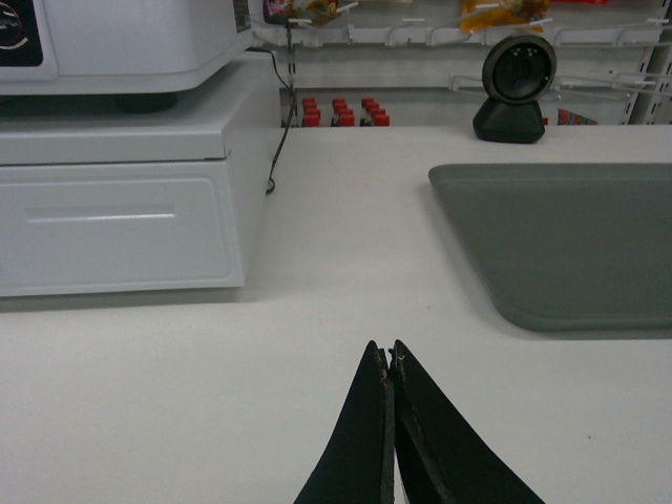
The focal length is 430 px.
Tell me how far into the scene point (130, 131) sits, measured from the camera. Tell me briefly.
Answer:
20.9 cm, roughly.
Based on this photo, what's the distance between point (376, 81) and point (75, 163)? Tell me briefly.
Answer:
Close to 97.0 cm.
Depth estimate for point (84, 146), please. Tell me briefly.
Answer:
20.9 cm from the camera.
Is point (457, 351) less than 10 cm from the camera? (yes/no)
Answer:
No
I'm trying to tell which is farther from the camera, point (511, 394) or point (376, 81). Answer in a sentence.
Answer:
Point (376, 81) is the more distant one.
